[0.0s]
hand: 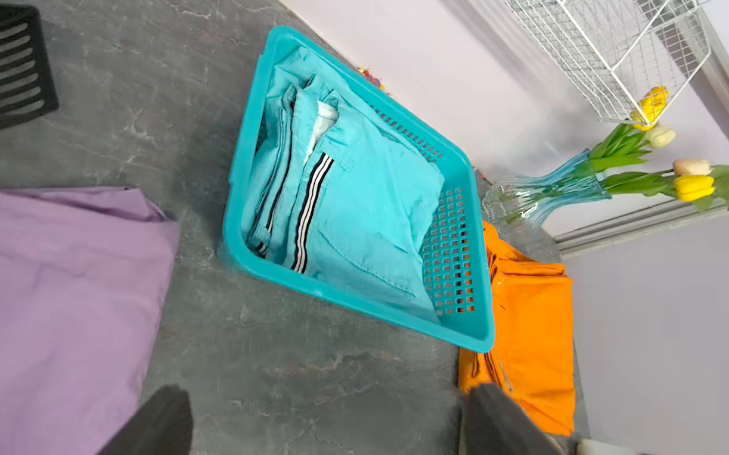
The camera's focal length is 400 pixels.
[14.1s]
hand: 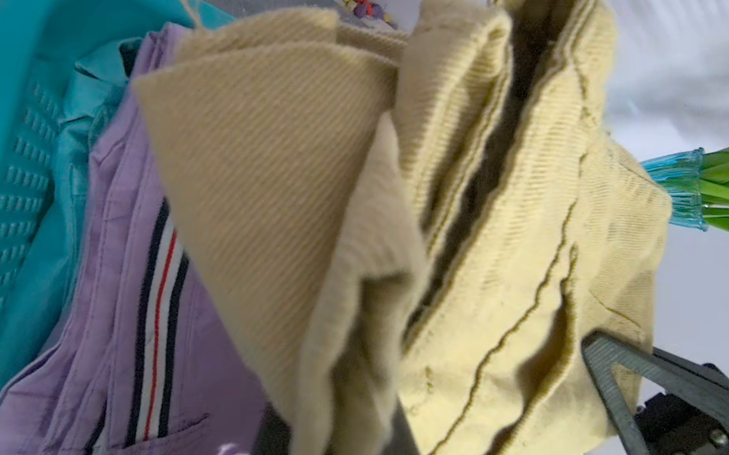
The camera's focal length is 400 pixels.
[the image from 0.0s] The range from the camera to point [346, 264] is 46.5 cm.
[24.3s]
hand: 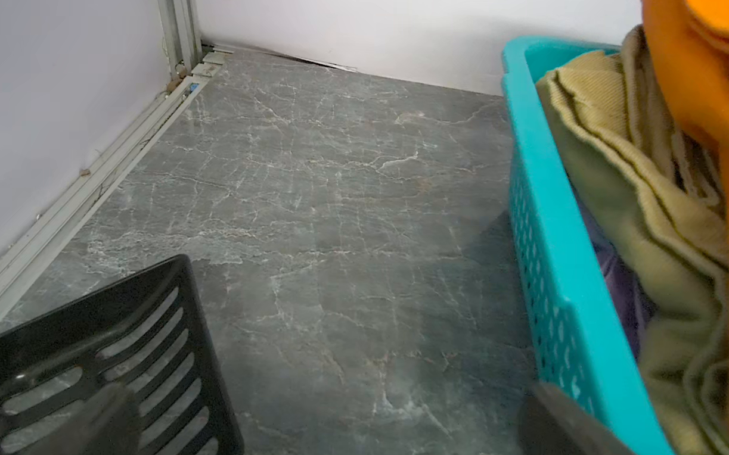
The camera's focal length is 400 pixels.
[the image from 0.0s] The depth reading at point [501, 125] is 77.8 cm.
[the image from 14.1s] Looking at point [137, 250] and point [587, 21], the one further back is point [137, 250].
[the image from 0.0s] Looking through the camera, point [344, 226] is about 48.0 cm away.
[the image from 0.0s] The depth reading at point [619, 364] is 86.9 cm.
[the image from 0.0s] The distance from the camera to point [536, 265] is 74.7 cm.
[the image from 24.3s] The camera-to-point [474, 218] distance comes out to 30.0 cm.
